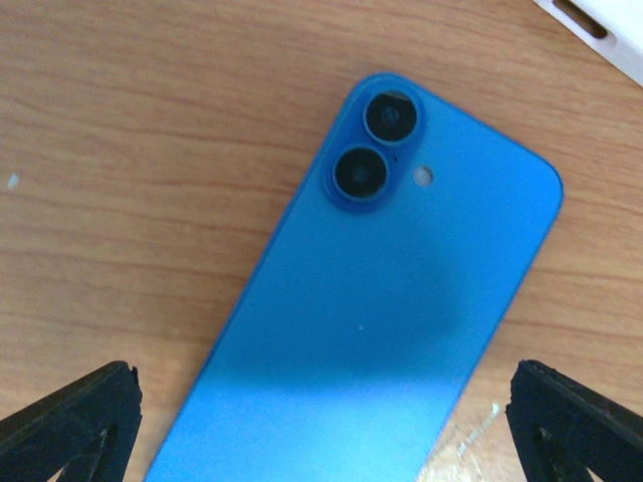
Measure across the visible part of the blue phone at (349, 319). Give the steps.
True size ≈ 7.0 cm
Endpoints: (255, 269), (467, 382)
Size in the image = √((467 − 255)² + (382 − 269)²) = 240 px
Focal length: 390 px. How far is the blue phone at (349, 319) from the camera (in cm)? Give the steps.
Distance = focal length × true size ÷ size in the image = 390 × 7.0 ÷ 240 = 11.4 cm
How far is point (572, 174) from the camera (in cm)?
12.2
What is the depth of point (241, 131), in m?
0.117
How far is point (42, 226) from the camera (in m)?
0.115
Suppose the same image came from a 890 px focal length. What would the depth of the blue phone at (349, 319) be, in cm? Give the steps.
Distance = focal length × true size ÷ size in the image = 890 × 7.0 ÷ 240 = 26.0 cm
